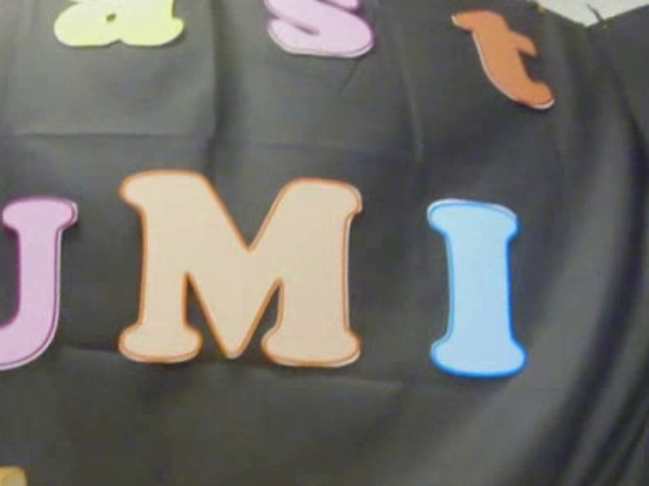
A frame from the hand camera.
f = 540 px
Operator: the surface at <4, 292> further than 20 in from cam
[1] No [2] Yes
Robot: [2]
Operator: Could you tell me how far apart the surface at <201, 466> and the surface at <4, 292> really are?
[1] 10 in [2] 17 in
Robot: [2]
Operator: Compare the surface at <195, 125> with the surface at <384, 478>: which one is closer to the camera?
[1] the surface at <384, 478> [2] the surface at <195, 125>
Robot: [1]
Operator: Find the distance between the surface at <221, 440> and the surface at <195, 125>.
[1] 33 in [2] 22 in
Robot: [2]
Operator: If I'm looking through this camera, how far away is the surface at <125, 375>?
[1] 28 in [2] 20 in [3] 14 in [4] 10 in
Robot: [1]
